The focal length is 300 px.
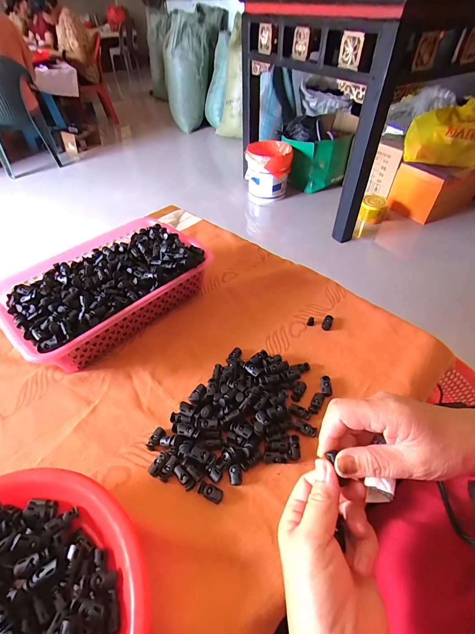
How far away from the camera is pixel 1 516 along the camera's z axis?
0.28m

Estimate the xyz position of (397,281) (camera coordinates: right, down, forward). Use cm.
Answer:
(99.2, -22.1, 185.6)

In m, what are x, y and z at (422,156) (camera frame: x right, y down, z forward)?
(0.984, -0.853, 1.592)

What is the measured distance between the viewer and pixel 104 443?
36.6 cm

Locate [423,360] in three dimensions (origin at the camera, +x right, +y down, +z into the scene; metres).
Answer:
(0.273, 0.063, 0.439)

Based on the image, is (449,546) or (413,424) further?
(449,546)

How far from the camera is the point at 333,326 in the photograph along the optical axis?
0.48 m

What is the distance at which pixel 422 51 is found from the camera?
1.14 meters

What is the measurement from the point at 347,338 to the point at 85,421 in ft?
1.28

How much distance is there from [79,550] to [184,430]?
0.457ft

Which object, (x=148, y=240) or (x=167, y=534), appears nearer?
(x=167, y=534)

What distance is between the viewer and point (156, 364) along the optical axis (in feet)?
1.44

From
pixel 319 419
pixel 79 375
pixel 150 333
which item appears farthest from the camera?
pixel 150 333

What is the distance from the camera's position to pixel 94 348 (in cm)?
42.4

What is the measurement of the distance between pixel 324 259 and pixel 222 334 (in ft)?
5.24

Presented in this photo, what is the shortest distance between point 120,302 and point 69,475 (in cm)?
21.4

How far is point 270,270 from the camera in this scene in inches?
22.85

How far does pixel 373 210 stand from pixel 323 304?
4.471 ft

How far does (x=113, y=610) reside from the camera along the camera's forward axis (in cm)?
24.1

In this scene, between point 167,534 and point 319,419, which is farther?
point 319,419

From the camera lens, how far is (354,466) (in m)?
0.24

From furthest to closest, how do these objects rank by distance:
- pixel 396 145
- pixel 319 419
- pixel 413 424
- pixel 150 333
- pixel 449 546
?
pixel 396 145
pixel 150 333
pixel 319 419
pixel 449 546
pixel 413 424

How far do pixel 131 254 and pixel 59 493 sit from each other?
0.34m
